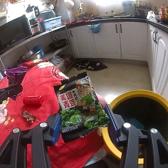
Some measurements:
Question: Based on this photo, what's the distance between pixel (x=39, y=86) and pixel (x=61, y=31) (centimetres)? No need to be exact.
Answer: about 146 cm

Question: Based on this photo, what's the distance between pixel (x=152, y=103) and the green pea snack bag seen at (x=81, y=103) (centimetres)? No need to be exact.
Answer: about 34 cm

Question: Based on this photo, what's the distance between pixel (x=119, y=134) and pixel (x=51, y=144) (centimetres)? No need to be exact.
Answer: about 6 cm

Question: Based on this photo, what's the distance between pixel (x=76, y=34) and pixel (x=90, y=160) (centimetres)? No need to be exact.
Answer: about 162 cm

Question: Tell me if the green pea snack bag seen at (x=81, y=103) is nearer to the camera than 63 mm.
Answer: no

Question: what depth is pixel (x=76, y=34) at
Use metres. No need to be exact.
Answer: about 1.45 m

